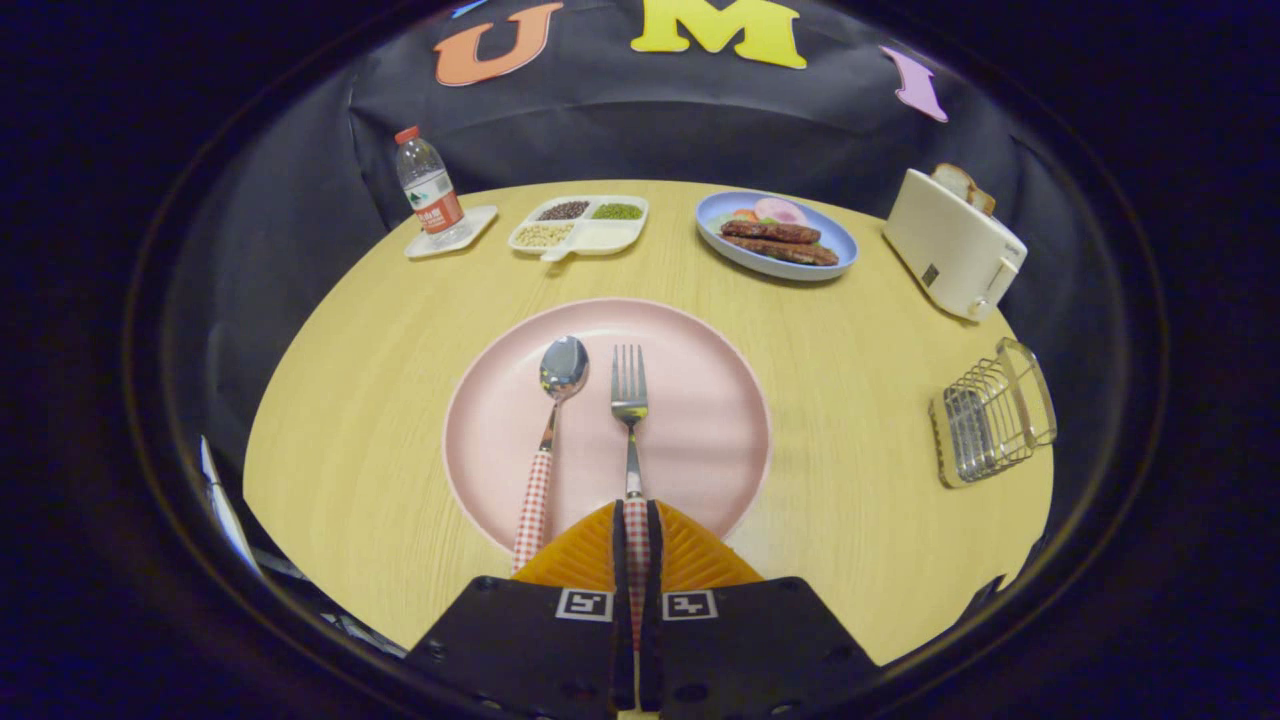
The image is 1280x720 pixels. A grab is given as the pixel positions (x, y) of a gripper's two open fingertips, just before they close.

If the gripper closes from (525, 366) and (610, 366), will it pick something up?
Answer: Yes

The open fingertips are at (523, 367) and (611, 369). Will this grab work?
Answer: Yes

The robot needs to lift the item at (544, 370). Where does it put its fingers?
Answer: [[530, 366], [604, 369]]

